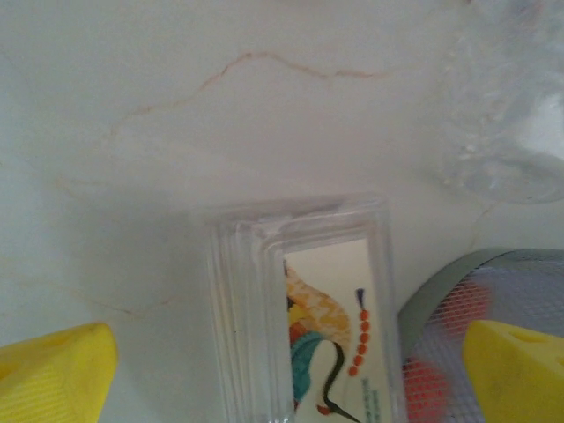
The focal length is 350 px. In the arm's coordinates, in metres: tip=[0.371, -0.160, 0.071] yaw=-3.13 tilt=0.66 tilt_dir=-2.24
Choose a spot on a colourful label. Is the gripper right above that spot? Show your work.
Colourful label: pixel (303, 300)
Going straight down, the gripper lands at: (288, 339)
Gap right in the picture ≈ 0.001 m
Gap up in the picture ≈ 0.012 m
Picture right, in the arm's axes = (cos(yaw), sin(yaw)) = (cos(-3.13), sin(-3.13)) = (-1.000, -0.012)
Picture up, in the arm's axes = (-sin(yaw), cos(yaw)) = (0.012, -1.000)
Move = gap right * picture right + gap up * picture up = 0.001 * (-1.000, -0.012) + 0.012 * (0.012, -1.000) = (-0.001, -0.012) m
Target = tip + move = (0.371, -0.160) + (-0.001, -0.012) = (0.370, -0.172) m
Distance to move = sqrt((-0.001)^2 + (-0.012)^2) = 0.012 m
Lined up (within 0.02 m)? 0.012 < 0.02, so yes
